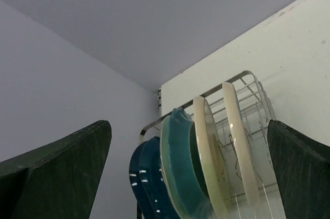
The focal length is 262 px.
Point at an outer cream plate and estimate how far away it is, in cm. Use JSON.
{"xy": [240, 146], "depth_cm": 32.4}
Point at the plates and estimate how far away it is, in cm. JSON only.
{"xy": [183, 173], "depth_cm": 38.1}
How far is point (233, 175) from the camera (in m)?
0.519
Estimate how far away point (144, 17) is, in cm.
62.9
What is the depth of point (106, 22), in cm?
62.7
